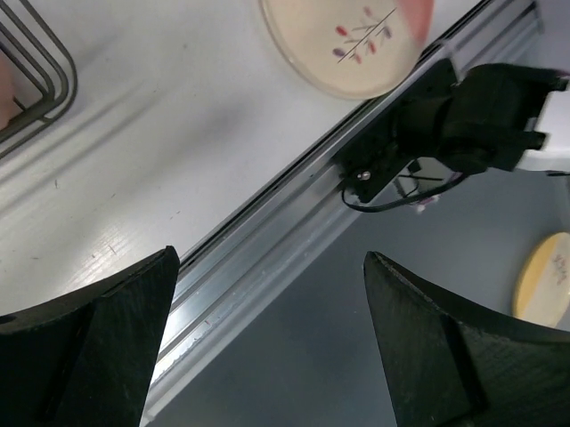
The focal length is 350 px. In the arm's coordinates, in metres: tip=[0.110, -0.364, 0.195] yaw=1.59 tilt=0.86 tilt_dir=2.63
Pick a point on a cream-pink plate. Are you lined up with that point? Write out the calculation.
Cream-pink plate: pixel (354, 48)
Going straight down, the gripper lands at: (173, 205)
Offset right in the picture ≈ 0.186 m
Offset up in the picture ≈ 0.153 m
Picture right, in the arm's axes = (cos(yaw), sin(yaw)) = (cos(1.59), sin(1.59)) = (-0.019, 1.000)
Picture up, in the arm's axes = (-sin(yaw), cos(yaw)) = (-1.000, -0.019)
Move = offset right × picture right + offset up × picture up = 0.186 × (-0.019, 1.000) + 0.153 × (-1.000, -0.019) = (-0.157, 0.183) m
New position = tip + move = (0.110, -0.364) + (-0.157, 0.183) = (-0.047, -0.181) m
Distance to move = √((-0.157)² + 0.183²) = 0.241 m
Lined up (within 0.02 m)? 0.241 ≥ 0.02, so no
